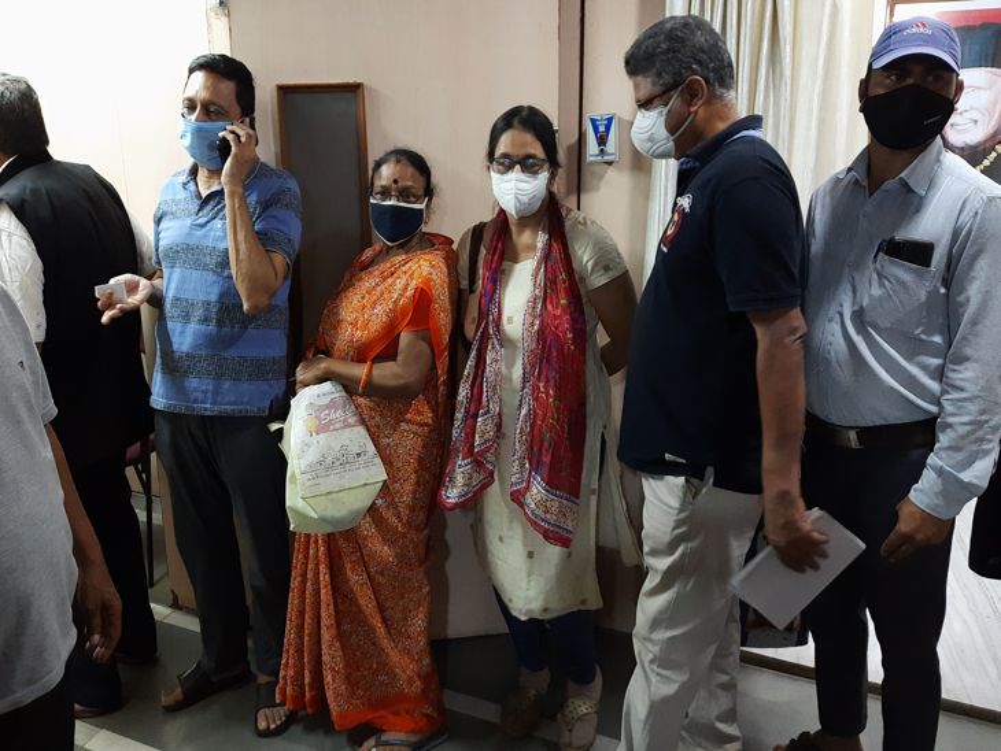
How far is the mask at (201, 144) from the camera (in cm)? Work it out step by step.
Edge pixels: (208, 121), (208, 170)
Actual size: about 11.5 cm
Size in the image = 170 - 121 = 49 px
Focal length: about 690 px
Distance from the camera = focal length * actual size / size in the image = 690 * 11.5 / 49 = 161.9 cm
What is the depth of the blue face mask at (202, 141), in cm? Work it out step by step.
Edge pixels: (208, 121), (208, 170)
Actual size: about 11.6 cm
Size in the image = 170 - 121 = 49 px
Distance from the camera = focal length * actual size / size in the image = 690 * 11.6 / 49 = 163.3 cm
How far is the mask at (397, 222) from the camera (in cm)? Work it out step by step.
Edge pixels: (370, 217), (425, 217)
Actual size: about 12.5 cm
Size in the image = 425 - 370 = 55 px
Distance from the camera = focal length * actual size / size in the image = 690 * 12.5 / 55 = 156.8 cm
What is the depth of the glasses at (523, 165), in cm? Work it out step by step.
Edge pixels: (489, 165), (549, 165)
Actual size: about 14.1 cm
Size in the image = 549 - 489 = 60 px
Distance from the camera = focal length * actual size / size in the image = 690 * 14.1 / 60 = 162.2 cm
